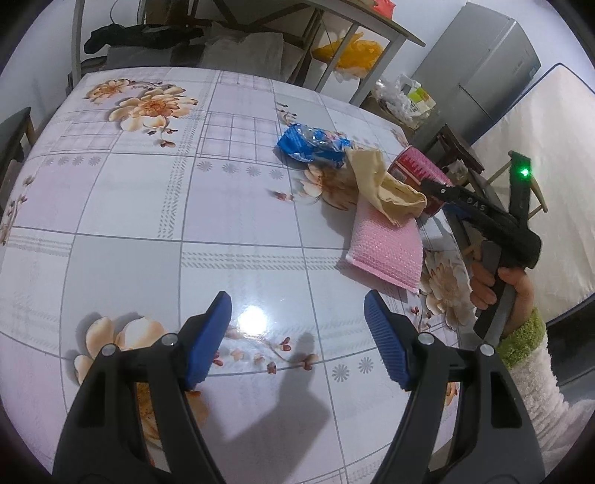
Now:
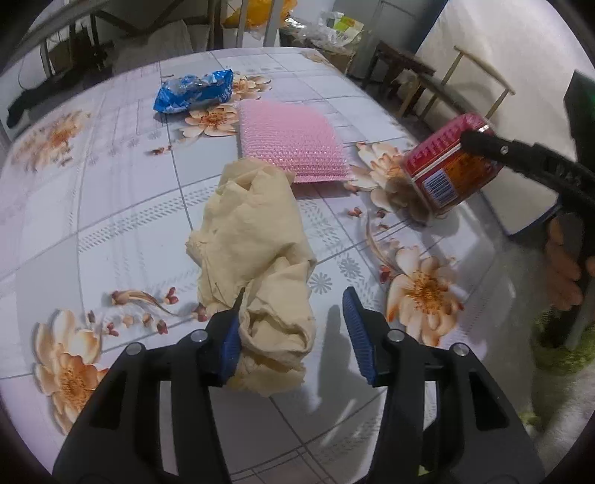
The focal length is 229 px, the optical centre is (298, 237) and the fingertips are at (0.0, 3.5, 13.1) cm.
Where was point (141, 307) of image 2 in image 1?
[254, 346]
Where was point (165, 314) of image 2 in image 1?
[277, 358]
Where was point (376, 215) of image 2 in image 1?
[426, 315]
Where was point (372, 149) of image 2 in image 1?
[434, 258]
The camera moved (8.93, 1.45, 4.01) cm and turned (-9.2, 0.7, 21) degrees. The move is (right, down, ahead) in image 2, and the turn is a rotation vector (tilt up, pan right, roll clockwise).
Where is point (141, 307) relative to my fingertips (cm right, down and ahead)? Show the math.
Match in image 1: (254, 346)
Lens distortion: too large to triangulate
Depth by eye ≈ 11.2 cm
Right of the camera ≈ -9.7 cm
Down from the camera ≈ 4.3 cm
Offset = (right, down, depth) - fingertips = (-9.7, 4.3, 11.2) - (0.0, 3.5, 13.1) = (-9.7, 0.8, -1.9) cm
Is that point where the fingertips would close? no
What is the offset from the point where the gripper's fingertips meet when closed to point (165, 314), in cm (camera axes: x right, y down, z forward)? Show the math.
Match in image 1: (277, 358)
Lens distortion: too large to triangulate
Depth by eye ≈ 11.4 cm
Right of the camera ≈ -7.9 cm
Down from the camera ≈ 4.6 cm
Offset = (right, down, depth) - fingertips = (-7.9, 4.6, 11.4) - (0.0, 3.5, 13.1) = (-7.9, 1.1, -1.7) cm
Is that point where the fingertips would close? no
